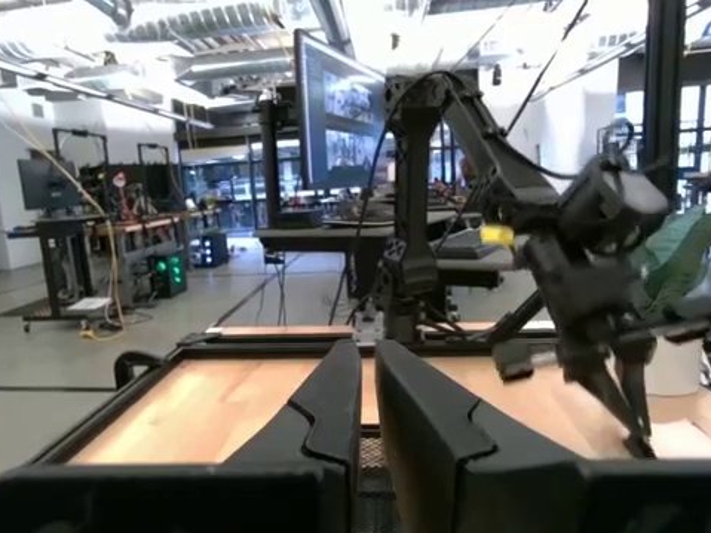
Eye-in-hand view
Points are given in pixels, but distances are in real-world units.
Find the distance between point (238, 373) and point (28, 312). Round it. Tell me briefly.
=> roughly 447 cm
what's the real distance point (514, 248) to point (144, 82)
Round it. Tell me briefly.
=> They're about 575 cm apart.
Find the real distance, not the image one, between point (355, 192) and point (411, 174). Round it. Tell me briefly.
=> About 91 cm, straight-line.
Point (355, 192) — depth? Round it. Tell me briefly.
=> It's 160 cm away.
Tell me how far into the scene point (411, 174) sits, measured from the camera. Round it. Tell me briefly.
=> Roughly 69 cm.
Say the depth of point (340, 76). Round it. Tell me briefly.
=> That's 150 cm.
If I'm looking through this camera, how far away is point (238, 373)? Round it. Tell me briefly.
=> It's about 72 cm away.
